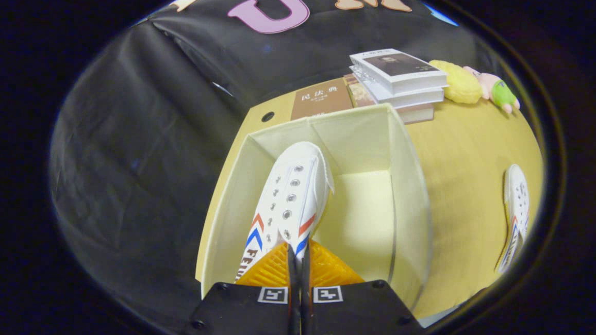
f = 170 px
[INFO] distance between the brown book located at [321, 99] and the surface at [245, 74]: 53 cm
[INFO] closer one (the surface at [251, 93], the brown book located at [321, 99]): the brown book located at [321, 99]
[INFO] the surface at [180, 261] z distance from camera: 46 cm
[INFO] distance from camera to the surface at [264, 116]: 60 cm
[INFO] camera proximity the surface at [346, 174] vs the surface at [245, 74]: the surface at [346, 174]
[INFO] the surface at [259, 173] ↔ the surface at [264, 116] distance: 44 cm
